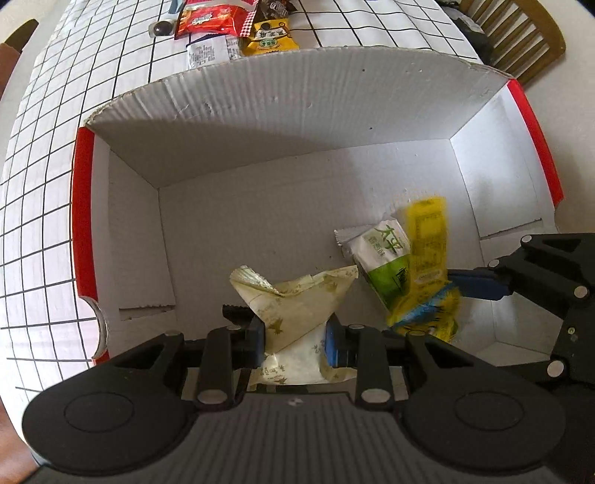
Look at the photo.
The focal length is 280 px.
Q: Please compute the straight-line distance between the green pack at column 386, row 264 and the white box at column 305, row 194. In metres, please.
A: About 0.081 metres, straight-line.
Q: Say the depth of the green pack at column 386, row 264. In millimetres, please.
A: Somewhere near 185 millimetres.
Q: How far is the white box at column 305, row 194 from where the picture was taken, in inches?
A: The depth is 8.4 inches.
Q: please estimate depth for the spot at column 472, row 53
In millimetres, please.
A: I'd estimate 251 millimetres.
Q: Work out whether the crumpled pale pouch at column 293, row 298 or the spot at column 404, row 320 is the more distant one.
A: That's the spot at column 404, row 320.
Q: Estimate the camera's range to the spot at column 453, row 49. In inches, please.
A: Depth: 9.8 inches.
